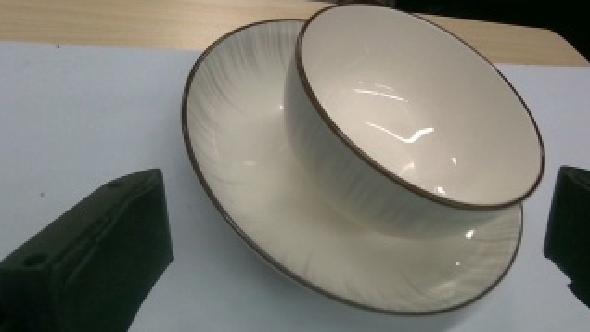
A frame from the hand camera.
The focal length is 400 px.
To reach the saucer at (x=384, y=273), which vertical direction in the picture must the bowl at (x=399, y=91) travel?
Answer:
down
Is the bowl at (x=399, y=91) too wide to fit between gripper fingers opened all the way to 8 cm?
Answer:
yes
